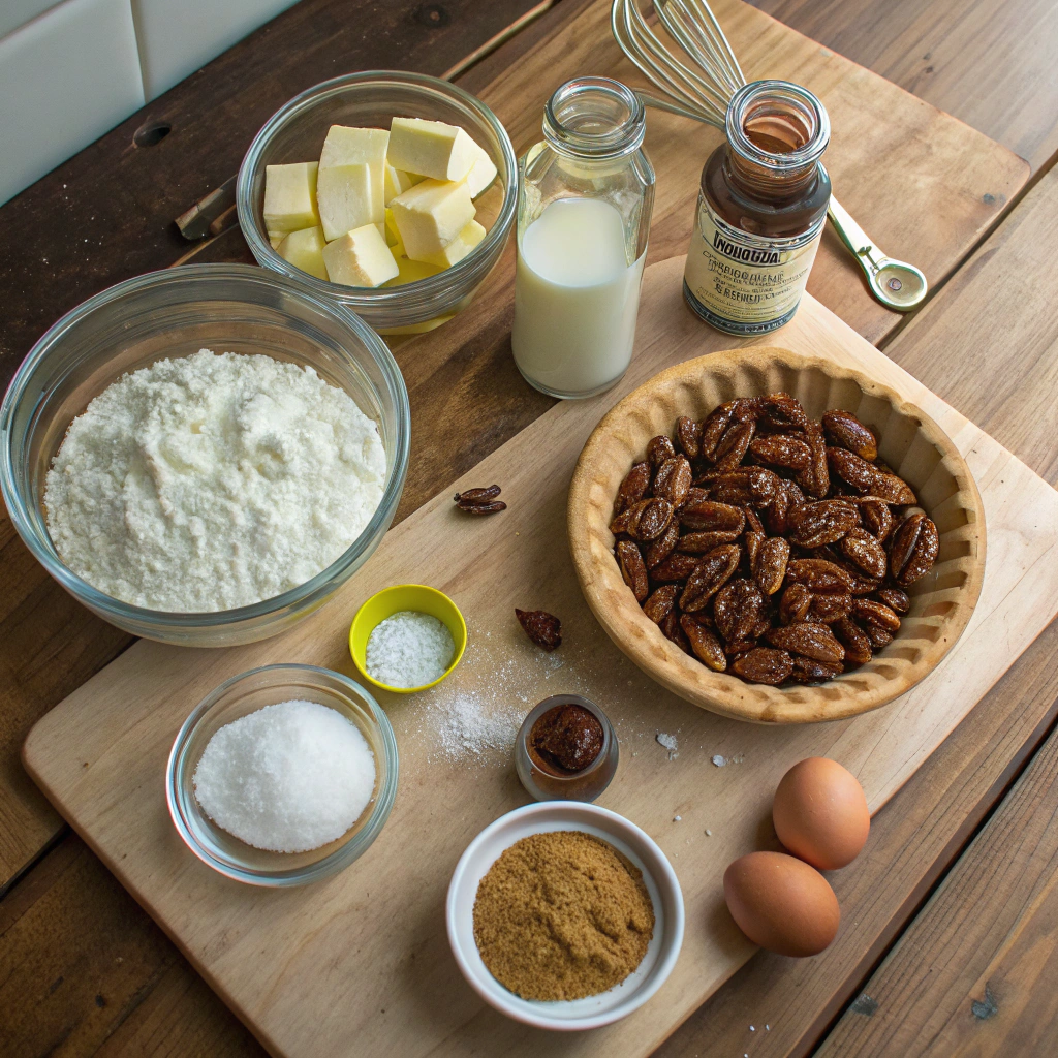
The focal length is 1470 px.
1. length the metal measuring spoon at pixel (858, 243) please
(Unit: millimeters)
199 millimeters.
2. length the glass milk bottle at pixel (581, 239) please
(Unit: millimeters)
157 millimeters.
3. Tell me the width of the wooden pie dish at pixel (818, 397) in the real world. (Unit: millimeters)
209 millimeters.
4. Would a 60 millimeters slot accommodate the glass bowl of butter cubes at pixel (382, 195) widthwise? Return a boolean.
False
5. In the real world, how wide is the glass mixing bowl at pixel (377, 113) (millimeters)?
145 millimeters.
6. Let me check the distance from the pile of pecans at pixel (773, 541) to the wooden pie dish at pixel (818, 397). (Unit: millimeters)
92 millimeters.
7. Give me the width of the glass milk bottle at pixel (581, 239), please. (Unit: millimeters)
63 millimeters.
